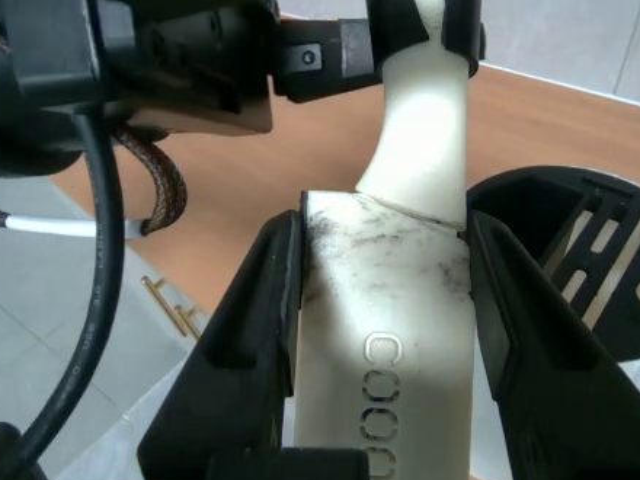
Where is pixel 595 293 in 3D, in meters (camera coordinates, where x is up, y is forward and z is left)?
(-0.027, 0.228, -0.138)

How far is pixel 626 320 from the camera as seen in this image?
0.707ft

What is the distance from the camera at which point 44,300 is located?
997 millimetres

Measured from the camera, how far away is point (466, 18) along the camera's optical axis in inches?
4.61

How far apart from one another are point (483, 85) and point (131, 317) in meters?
0.93

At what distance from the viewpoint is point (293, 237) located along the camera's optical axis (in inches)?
4.51

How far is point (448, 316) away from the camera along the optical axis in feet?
0.37

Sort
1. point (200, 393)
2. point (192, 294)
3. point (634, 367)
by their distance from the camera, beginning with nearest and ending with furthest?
1. point (200, 393)
2. point (634, 367)
3. point (192, 294)

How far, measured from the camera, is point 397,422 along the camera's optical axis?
0.367 feet

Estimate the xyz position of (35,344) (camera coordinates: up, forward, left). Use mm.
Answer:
(-218, 1025, 593)

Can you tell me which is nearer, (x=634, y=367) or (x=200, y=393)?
(x=200, y=393)

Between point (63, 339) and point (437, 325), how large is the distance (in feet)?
3.71

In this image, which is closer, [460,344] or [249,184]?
[460,344]

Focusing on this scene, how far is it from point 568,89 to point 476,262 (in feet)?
2.30

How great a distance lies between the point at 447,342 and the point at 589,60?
69.3 cm

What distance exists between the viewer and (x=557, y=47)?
2.171ft

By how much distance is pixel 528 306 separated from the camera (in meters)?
0.09

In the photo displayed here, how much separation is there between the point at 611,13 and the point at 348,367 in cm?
68.0

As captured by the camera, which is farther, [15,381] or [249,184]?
[15,381]

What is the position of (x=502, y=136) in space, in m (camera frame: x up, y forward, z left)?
(0.142, 0.634, -0.251)

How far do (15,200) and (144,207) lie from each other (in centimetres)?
38.3

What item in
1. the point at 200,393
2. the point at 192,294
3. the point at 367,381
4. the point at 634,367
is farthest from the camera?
the point at 192,294

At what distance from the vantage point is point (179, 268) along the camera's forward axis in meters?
0.59
